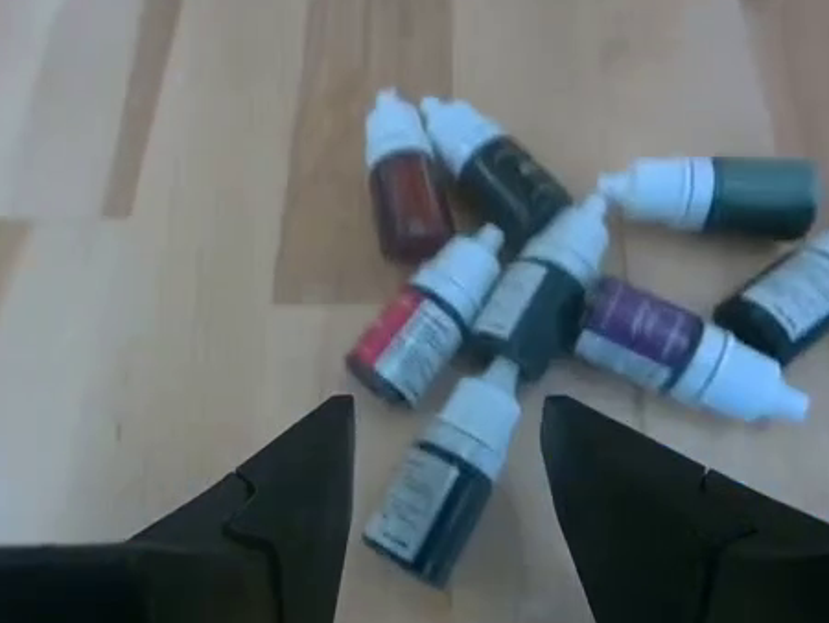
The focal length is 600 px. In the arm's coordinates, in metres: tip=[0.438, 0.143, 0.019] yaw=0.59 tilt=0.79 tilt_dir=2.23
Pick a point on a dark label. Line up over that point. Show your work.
Dark label: at (642, 332)
Going straight down, the gripper lands at: (449, 431)
Gap right in the picture: about 0.041 m
Gap up in the picture: about 0.020 m
Picture right, in the arm's axes = (cos(yaw), sin(yaw)) = (cos(0.59), sin(0.59)) = (0.831, 0.556)
Picture up, in the arm's axes = (-sin(yaw), cos(yaw)) = (-0.556, 0.831)
Move = gap right * picture right + gap up * picture up = 0.041 * (0.831, 0.556) + 0.020 * (-0.556, 0.831) = (0.023, 0.039) m
New position = tip + move = (0.438, 0.143) + (0.023, 0.039) = (0.461, 0.182) m
Distance to move = sqrt(0.023^2 + 0.039^2) = 0.045 m
Lined up before moving (within 0.02 m)? 0.045 >= 0.02, so no
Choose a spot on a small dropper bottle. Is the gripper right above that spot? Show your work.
Small dropper bottle: at (424, 520)
Going straight down, the gripper lands at: (449, 431)
Gap right in the picture: about -0.004 m
Gap up in the picture: about -0.017 m
Picture right, in the arm's axes = (cos(yaw), sin(yaw)) = (cos(0.59), sin(0.59)) = (0.831, 0.556)
Picture up, in the arm's axes = (-sin(yaw), cos(yaw)) = (-0.556, 0.831)
Move = gap right * picture right + gap up * picture up = -0.004 * (0.831, 0.556) + (-0.017) * (-0.556, 0.831) = (0.006, -0.016) m
New position = tip + move = (0.438, 0.143) + (0.006, -0.016) = (0.444, 0.127) m
Distance to move = sqrt(0.006^2 + (-0.016)^2) = 0.017 m
Lined up (within 0.02 m)? 0.017 < 0.02, so yes
